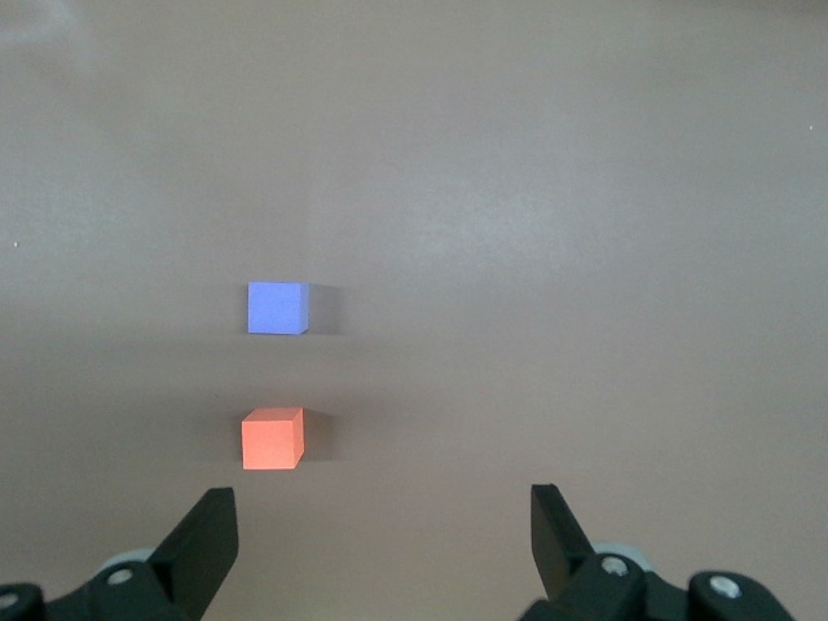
width of the orange block at (272, 430) in scene (inches)	2.9
estimated 3D distance, the blue block at (277, 304) to the orange block at (272, 430) (inches)	6.0
camera depth of the orange block at (272, 430) (inches)	23.7
